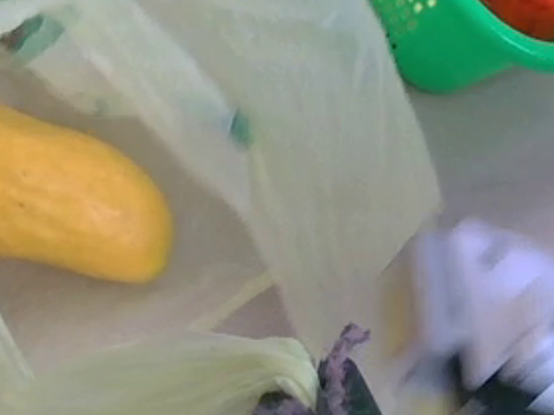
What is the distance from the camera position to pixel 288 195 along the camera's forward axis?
329 mm

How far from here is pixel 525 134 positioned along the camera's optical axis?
47.6 centimetres

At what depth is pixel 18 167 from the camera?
0.280 m

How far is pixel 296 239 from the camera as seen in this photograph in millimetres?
328

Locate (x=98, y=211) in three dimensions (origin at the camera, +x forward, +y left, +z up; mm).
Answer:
(286, 65, -1)

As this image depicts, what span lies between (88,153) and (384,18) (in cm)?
20.3

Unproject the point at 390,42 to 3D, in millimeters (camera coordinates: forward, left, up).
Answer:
(428, -64, 93)

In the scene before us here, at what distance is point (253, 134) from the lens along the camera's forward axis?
0.322 m

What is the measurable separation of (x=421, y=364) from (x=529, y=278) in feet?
0.116

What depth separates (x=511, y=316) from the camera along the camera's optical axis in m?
0.190

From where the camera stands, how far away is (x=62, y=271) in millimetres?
311

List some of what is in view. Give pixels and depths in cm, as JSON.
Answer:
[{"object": "yellow fruit", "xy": [62, 193], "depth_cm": 28.3}]

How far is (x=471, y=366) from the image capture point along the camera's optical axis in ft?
0.634

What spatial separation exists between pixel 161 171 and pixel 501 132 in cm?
23.6

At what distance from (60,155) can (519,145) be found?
0.292 metres
